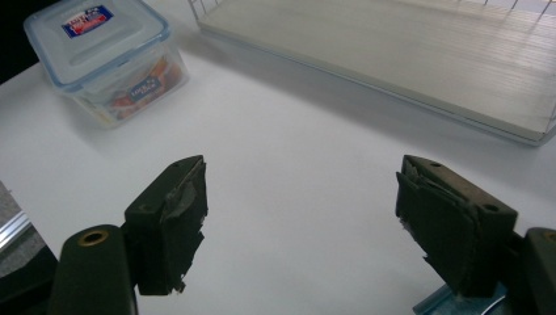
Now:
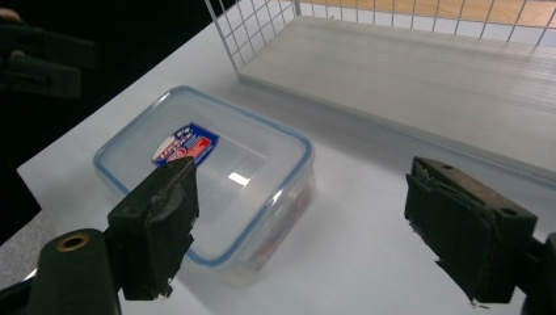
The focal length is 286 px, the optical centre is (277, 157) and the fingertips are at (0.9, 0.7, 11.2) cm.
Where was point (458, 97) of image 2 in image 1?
[429, 53]
